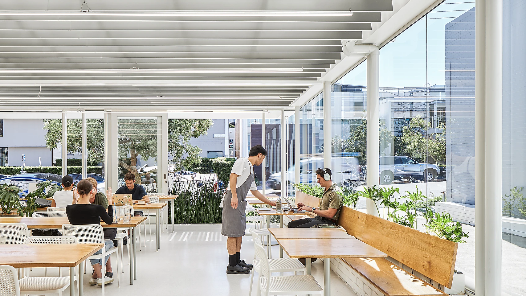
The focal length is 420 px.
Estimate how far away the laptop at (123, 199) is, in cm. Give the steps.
Edges: (112, 199), (132, 198)
Actual span ≈ 34.5 cm
Span in the image = √((132 − 112)² + (199 − 198)²) = 20 px
Distance from the camera = focal length × actual span ÷ span in the image = 420 × 34.5 ÷ 20 = 724.5 cm
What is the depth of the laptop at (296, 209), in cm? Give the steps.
Edges: (284, 198), (306, 212)
Actual span ≈ 35.0 cm
Span in the image = √((306 − 284)² + (212 − 198)²) = 26 px
Distance from the camera = focal length × actual span ÷ span in the image = 420 × 35.0 ÷ 26 = 565.4 cm
